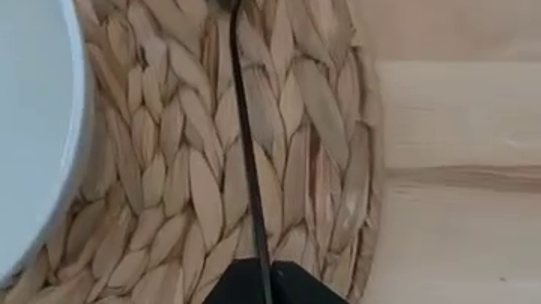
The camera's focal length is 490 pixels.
The photo places the metal spoon at (244, 95) at a depth of 0.199 meters.
From where the picture was taken, the spot at pixel (493, 6) is about 0.224 meters away.
The camera sees the spot at pixel (188, 6) at a depth of 0.206 meters.
Along the camera's viewing axis, the spot at pixel (395, 149) is 0.214 meters out.
The camera is separated from the spot at pixel (418, 283) by 0.208 meters.
In camera coordinates, the spot at pixel (433, 303) has a depth of 0.208 meters.
The distance from the camera to the spot at pixel (206, 21) comes out to 0.206 meters.
